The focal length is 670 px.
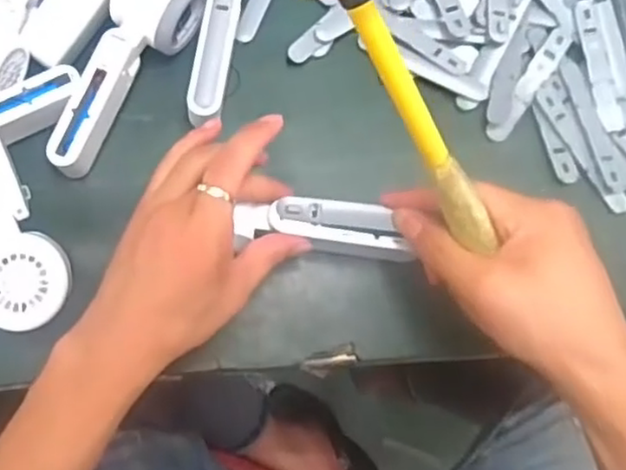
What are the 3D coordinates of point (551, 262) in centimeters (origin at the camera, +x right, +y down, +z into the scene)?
(11.3, 1.1, 37.6)

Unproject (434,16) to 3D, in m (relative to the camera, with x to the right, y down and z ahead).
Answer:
(0.084, -0.159, 0.501)

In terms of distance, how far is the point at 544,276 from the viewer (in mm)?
376

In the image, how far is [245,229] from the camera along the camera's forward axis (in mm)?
423

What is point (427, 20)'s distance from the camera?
0.501 meters

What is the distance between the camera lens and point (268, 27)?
0.497 metres

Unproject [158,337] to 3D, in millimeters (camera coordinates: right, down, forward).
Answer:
(-88, 57, 376)

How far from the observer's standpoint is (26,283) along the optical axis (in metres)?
0.386

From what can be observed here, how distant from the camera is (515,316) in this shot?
38.1 centimetres

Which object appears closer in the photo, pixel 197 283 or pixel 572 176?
pixel 197 283

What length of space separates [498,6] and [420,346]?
0.240 meters

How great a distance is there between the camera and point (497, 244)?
0.389m

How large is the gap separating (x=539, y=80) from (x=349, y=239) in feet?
0.625

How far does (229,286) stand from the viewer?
15.39 inches

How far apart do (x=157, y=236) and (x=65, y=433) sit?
11.8cm

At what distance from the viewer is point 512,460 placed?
68.5 cm

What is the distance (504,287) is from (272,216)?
133mm

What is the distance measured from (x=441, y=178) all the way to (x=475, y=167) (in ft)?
0.475

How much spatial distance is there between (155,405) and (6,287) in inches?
11.80
